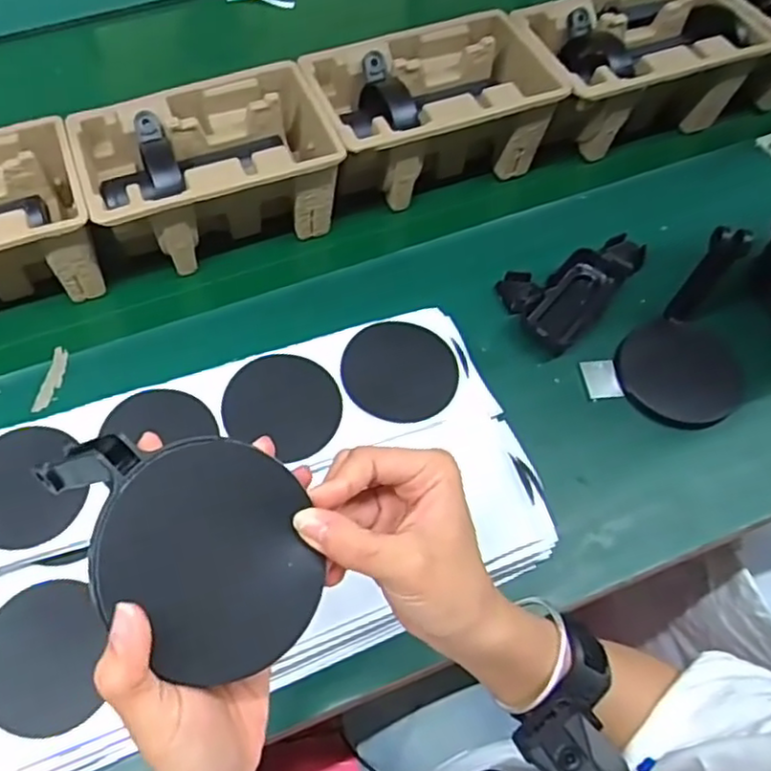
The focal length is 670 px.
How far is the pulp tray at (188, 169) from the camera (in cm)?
64.2
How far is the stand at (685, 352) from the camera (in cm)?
52.6
